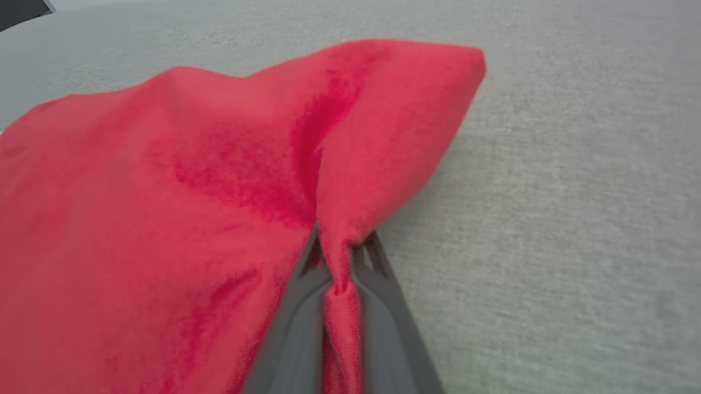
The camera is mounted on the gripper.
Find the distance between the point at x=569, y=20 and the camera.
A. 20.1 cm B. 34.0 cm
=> A.
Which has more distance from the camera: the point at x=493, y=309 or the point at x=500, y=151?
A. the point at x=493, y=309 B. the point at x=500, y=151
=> B.
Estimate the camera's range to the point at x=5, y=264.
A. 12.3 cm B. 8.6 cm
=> A.
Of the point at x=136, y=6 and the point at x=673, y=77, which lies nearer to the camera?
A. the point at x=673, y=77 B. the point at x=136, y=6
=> A.
